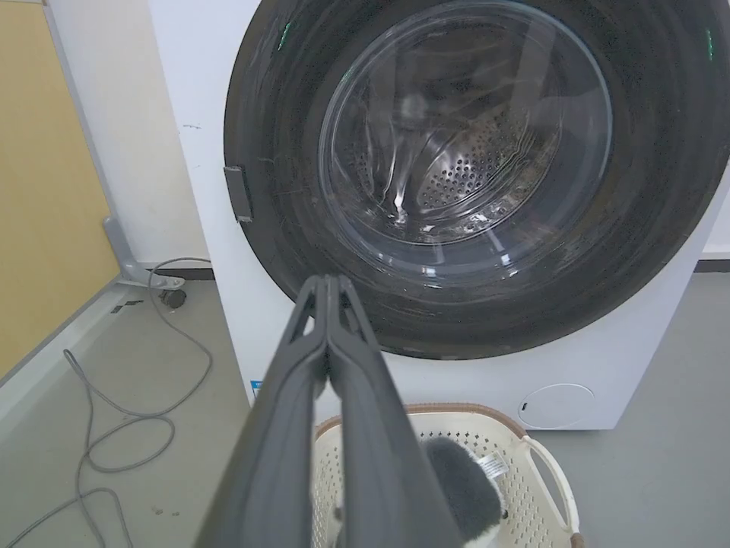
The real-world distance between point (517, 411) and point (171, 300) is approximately 90.2 centimeters.
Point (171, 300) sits 101.9 centimeters from the camera.
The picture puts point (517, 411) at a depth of 61.4 centimeters.
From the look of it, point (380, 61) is 36.1 centimeters from the camera.
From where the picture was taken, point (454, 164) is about 44.7 centimeters away.
